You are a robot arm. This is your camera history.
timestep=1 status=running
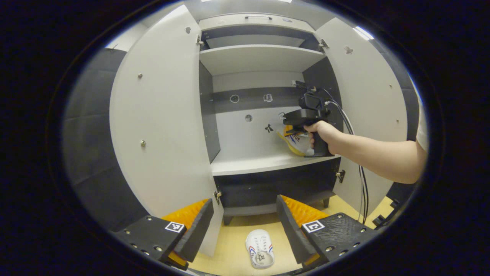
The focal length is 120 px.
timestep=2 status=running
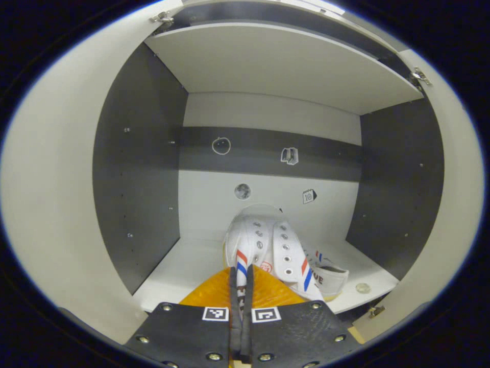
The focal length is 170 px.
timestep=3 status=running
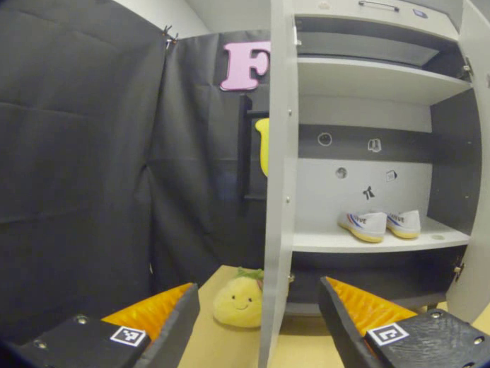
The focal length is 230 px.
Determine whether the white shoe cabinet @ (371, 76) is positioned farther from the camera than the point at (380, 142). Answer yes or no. no
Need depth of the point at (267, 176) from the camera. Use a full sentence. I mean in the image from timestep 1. The point at (267, 176) lies at roughly 62.9 centimetres from the camera.
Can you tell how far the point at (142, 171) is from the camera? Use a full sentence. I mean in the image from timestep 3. Looking through the camera, the point at (142, 171) is about 106.4 centimetres away.
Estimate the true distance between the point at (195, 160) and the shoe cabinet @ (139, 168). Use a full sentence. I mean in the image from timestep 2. The segment joining the point at (195, 160) and the shoe cabinet @ (139, 168) has a length of 13.5 centimetres.
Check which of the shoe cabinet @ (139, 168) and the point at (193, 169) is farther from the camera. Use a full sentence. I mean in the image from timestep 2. Of the shoe cabinet @ (139, 168) and the point at (193, 169), the one farther from the camera is the point at (193, 169).
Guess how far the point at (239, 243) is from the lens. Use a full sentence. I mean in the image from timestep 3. The point at (239, 243) sits 106.8 centimetres from the camera.
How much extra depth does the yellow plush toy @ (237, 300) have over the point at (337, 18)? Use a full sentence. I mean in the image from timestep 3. How much farther the yellow plush toy @ (237, 300) is than the point at (337, 18) from the camera: 20.3 centimetres.
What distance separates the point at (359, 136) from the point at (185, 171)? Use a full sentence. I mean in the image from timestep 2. The distance separating the point at (359, 136) and the point at (185, 171) is roughly 37.4 centimetres.
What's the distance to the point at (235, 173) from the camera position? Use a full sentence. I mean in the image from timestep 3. The camera is separated from the point at (235, 173) by 105.0 centimetres.
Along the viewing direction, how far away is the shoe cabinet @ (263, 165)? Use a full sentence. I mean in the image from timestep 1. The depth of the shoe cabinet @ (263, 165) is 38.2 centimetres.
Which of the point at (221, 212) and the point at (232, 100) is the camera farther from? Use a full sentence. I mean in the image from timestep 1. Between the point at (232, 100) and the point at (221, 212), the one that lies farther from the camera is the point at (232, 100).
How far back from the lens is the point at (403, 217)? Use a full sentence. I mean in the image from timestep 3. The point at (403, 217) has a depth from the camera of 47.1 centimetres.
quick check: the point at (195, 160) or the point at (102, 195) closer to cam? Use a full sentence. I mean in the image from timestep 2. Between the point at (195, 160) and the point at (102, 195), the one more in the foreground is the point at (102, 195).
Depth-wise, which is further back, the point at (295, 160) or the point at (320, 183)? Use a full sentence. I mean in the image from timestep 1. Given the point at (295, 160) and the point at (320, 183), the farther one from the lens is the point at (320, 183).
